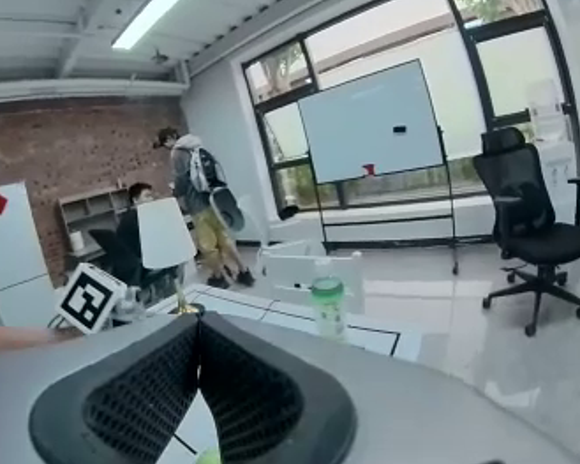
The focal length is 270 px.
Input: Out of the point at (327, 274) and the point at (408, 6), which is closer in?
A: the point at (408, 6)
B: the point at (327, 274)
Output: B
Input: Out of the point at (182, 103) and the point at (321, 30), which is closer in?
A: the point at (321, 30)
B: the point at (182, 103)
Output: A
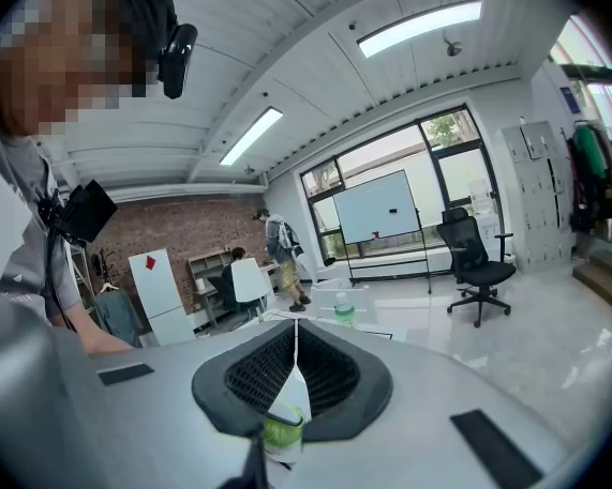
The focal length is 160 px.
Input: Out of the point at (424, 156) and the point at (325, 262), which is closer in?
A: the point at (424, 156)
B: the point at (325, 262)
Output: A
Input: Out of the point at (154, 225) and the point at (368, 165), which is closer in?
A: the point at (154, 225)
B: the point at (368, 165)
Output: A
